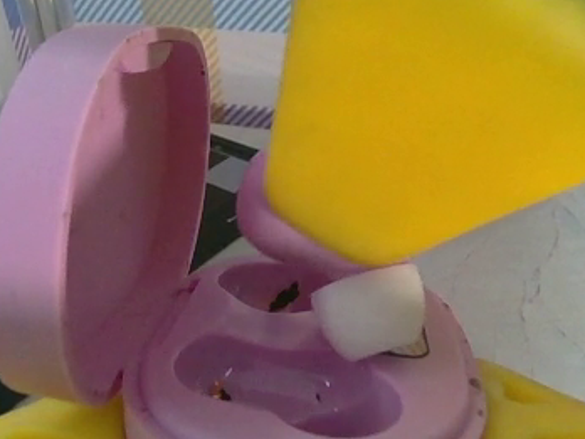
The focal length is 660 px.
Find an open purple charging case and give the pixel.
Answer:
(311,426)

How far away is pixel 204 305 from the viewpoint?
7.8cm

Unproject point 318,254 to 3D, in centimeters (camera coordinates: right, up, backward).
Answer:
(0.3, -0.4, -7.4)

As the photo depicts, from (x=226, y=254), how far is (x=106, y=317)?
415mm

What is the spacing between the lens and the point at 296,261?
0.077 m

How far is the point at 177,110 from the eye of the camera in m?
0.092

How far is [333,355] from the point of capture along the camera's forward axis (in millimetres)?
71

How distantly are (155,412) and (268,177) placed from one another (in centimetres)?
2.4

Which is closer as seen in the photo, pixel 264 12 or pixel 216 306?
pixel 216 306

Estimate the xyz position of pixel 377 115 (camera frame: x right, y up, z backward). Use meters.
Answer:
(0.007, 0.008, -0.053)

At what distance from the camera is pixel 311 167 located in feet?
0.199

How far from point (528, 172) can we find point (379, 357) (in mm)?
29

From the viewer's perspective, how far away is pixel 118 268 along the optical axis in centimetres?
8.1

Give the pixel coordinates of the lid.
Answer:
(93, 216)

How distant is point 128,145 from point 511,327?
38.2 centimetres

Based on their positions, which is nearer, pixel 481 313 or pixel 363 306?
pixel 363 306

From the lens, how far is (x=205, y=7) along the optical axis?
69.8cm

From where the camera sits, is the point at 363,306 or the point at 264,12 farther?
the point at 264,12

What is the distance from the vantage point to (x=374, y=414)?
0.225 ft
